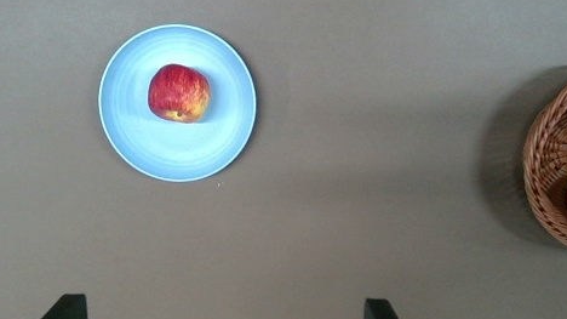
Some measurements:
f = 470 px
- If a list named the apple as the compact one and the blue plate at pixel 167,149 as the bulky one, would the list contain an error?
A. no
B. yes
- A.
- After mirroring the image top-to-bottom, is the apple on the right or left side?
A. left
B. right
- A.
